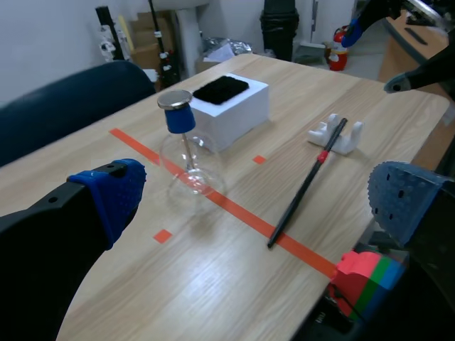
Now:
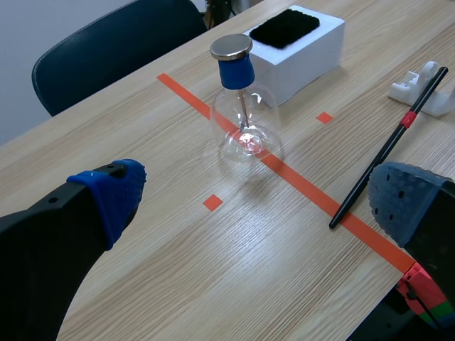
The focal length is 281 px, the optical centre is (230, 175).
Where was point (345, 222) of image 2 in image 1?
[280, 241]
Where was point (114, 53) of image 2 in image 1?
[66, 111]
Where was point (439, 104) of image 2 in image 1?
[344, 145]
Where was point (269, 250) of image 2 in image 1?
[216, 272]
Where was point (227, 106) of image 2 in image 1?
[174, 152]
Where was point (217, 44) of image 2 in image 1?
[162, 97]
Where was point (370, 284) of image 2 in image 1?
[304, 291]
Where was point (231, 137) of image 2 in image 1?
[178, 179]
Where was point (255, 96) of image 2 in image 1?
[198, 141]
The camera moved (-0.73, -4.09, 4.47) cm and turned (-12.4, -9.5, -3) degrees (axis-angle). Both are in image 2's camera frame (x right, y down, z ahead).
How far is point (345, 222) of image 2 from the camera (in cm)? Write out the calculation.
Same point in image 1: (280, 241)
Lens distortion: small
Corrected for the turn = (280, 241) rotated by (12.4, 9.5, 3) degrees = (326, 184)
Disparity in y = 184 - 222 = -38 px
Pixels from centre = 184 - 175 = 9 px
Depth = (focal length * move down - pixels from centre * move ahead) / disparity = (281 * (-4.09) - 9 * 4.47) / (-38) = (-1149.29 - 40.23) / (-38) = -1189.52 / (-38) = 31.3 cm
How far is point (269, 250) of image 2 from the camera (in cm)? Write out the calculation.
Same point in image 1: (216, 272)
Lens distortion: small
Corrected for the turn = (216, 272) rotated by (12.4, 9.5, 3) degrees = (259, 208)
Disparity in y = 208 - 250 = -42 px
Pixels from centre = 208 - 175 = 33 px
Depth = (focal length * move down - pixels from centre * move ahead) / disparity = (281 * (-4.09) - 33 * 4.47) / (-42) = (-1149.29 - 147.51) / (-42) = -1296.8 / (-42) = 30.9 cm
